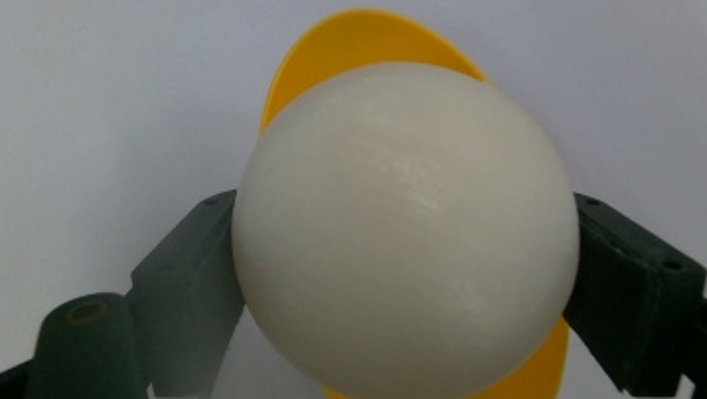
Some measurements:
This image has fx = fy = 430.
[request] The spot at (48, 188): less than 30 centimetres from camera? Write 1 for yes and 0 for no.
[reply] 1
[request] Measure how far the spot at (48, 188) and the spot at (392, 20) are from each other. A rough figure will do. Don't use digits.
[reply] sixteen centimetres
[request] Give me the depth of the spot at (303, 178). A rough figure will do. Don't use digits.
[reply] seven centimetres
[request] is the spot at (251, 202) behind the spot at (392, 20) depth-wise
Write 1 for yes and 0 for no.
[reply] 0
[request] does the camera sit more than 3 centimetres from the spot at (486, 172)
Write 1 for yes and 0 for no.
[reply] 1
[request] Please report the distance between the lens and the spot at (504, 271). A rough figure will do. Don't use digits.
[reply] seven centimetres
